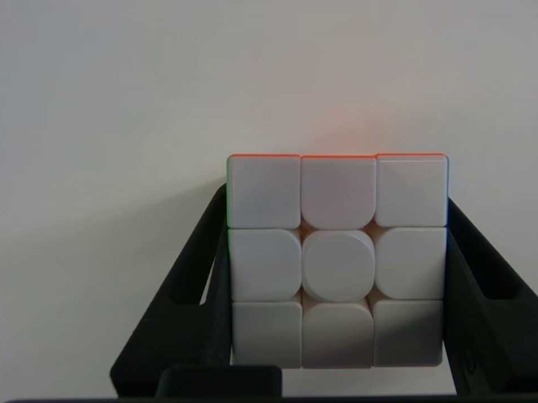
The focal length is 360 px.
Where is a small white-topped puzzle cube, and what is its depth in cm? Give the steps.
Location: (336, 175)
Edge pixels: (301, 192), (375, 192)
Size in pixels = 375 − 301 = 74 px
True size ≈ 2.0 cm
Distance = focal length × true size ÷ size in pixels = 360 × 2.0 ÷ 74 = 9.7 cm
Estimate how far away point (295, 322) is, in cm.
10.3
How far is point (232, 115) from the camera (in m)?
0.151
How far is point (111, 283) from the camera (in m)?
0.153
